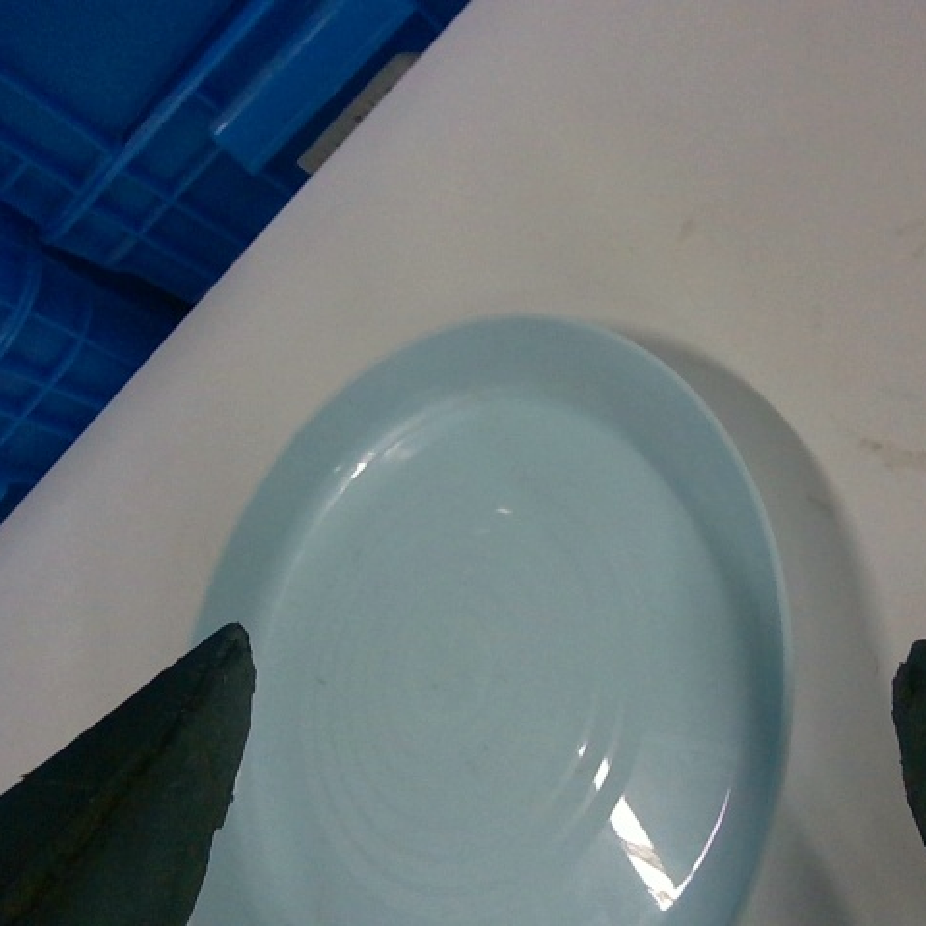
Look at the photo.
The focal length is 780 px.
The gripper is lined up with the blue tray once it moves 0.5 in left and 2.5 in down.
Seen from the camera, the blue tray lies at a depth of 7.5 in.
